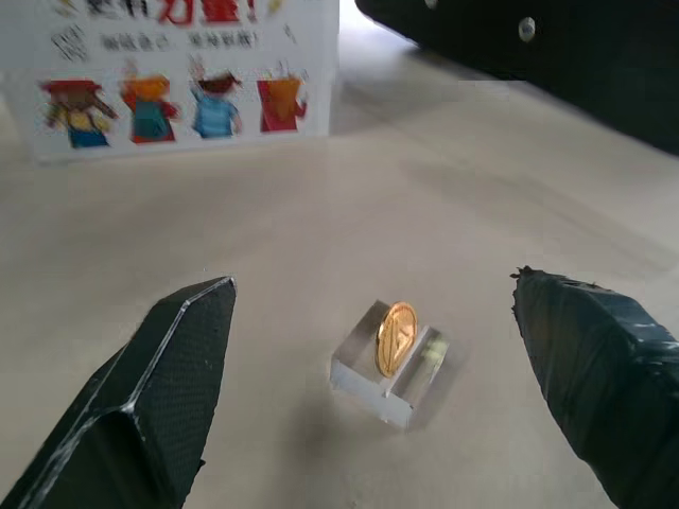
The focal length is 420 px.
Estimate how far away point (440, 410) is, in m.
0.135
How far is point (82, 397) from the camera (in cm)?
6.1
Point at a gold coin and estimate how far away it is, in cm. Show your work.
Pixel: (397, 333)
Endpoints: (378, 370), (411, 306)
Apparent span = sqrt((411 - 378)^2 + (370 - 306)^2) = 72 px
True span: about 2.4 cm
Depth = focal length * true span / apparent span = 420 * 2.4 / 72 = 14.0 cm
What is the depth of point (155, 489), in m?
0.064
